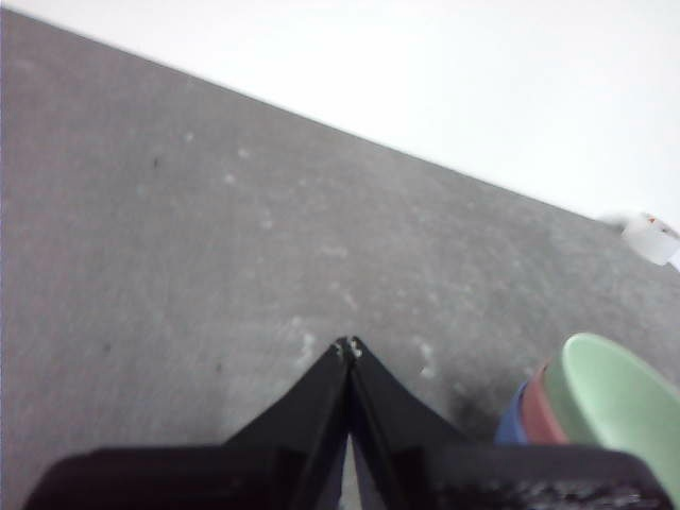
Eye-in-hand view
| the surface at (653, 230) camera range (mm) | 1040 |
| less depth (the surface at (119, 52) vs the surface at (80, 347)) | surface at (80, 347) |
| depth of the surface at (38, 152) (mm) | 445 |
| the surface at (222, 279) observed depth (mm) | 418 |
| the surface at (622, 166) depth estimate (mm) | 1016 |
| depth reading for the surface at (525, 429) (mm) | 322 |
